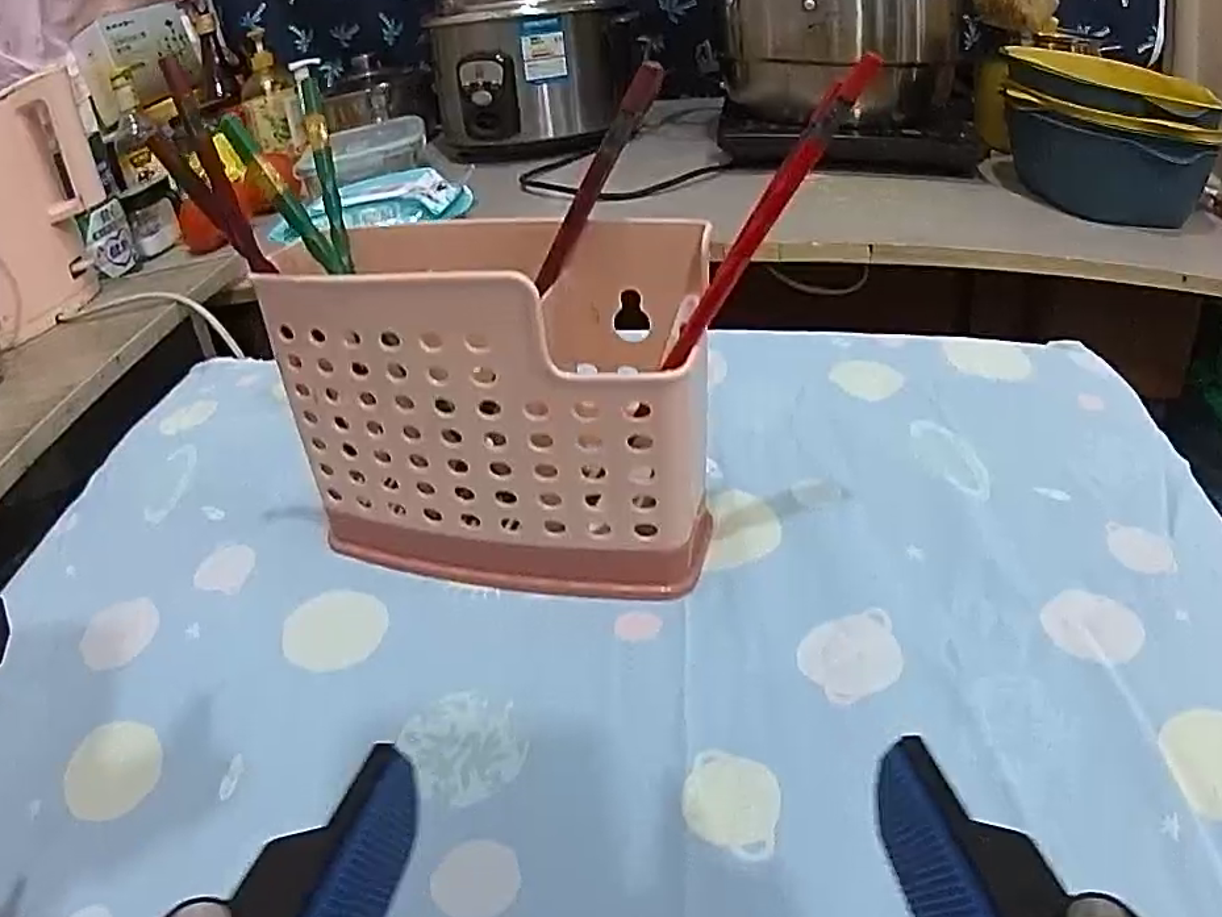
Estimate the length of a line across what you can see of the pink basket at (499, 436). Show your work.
True span ≈ 15.9 cm
Opposite edges: (481, 220), (481, 583)
Apparent span = 583 − 220 = 363 px
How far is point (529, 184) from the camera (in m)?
0.765
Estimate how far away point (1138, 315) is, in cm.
68.5
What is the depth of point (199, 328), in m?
0.674
